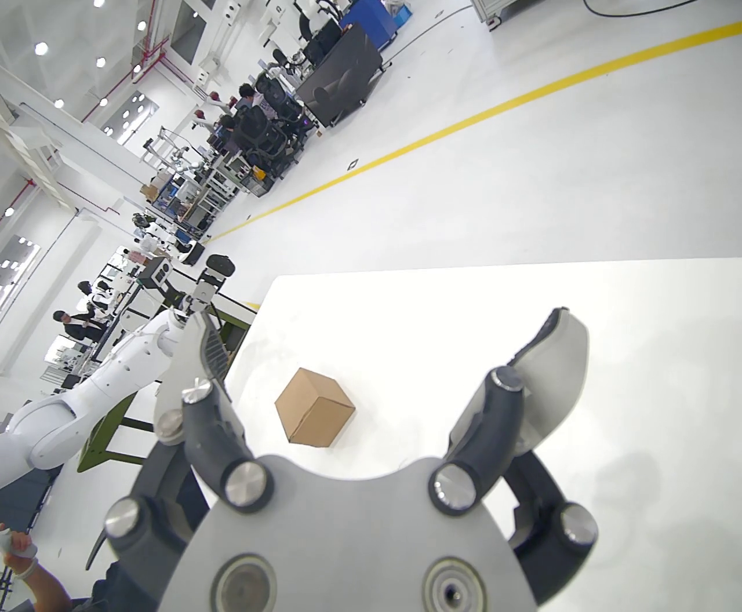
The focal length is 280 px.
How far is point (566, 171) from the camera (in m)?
1.107
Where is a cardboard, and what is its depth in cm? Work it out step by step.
Location: (313, 407)
Opposite edges: (289, 441), (333, 380)
Apparent size = sqrt((333 - 289)**2 + (441 - 380)**2) = 75 px
True size ~ 11.8 cm
Distance = focal length * true size / apparent size = 280 * 11.8 / 75 = 44.1 cm
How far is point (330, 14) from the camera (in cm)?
275.8
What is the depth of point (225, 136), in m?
3.544
